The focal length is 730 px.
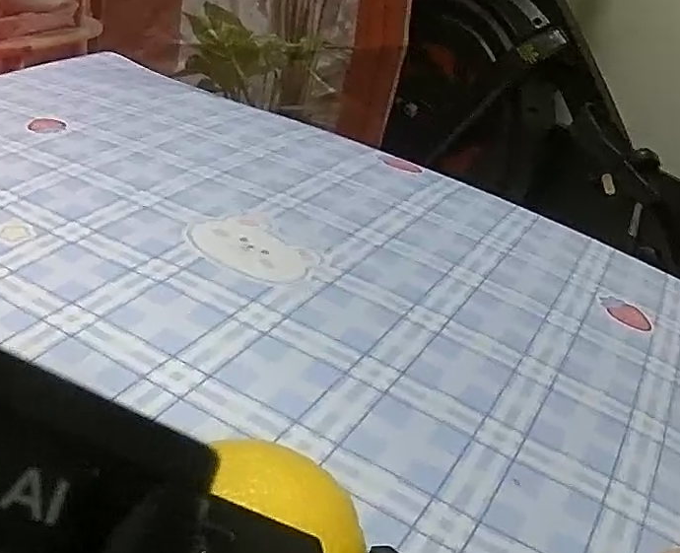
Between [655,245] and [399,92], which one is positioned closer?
[655,245]

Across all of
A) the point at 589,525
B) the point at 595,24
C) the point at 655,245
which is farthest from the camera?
the point at 595,24

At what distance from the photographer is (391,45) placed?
1.15m

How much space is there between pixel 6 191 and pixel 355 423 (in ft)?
0.70

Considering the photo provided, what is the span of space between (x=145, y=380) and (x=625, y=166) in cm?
70.4

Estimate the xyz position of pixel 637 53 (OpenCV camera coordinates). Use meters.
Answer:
(0.543, -0.411, 1.225)

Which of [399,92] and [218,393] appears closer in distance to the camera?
[218,393]

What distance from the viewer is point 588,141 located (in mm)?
831

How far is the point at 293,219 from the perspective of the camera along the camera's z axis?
0.35 metres

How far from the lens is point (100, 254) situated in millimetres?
294

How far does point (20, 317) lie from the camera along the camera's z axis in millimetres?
247

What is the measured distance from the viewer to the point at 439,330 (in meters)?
0.29

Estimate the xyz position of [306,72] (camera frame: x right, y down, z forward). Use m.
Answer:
(-0.043, -0.306, 1.084)

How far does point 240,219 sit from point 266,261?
0.133ft

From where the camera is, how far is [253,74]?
1.04 meters

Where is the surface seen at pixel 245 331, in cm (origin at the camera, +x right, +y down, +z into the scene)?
(-3.4, 2.0, 26.4)

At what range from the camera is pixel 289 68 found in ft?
3.49

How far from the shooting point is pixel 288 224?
34.7cm

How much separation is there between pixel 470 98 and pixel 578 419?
974mm

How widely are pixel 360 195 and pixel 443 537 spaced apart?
0.23 metres

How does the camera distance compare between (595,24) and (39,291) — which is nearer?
(39,291)

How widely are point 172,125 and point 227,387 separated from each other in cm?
25.4

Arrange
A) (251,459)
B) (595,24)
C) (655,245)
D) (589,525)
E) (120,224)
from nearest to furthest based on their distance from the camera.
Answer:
(251,459) → (589,525) → (120,224) → (655,245) → (595,24)
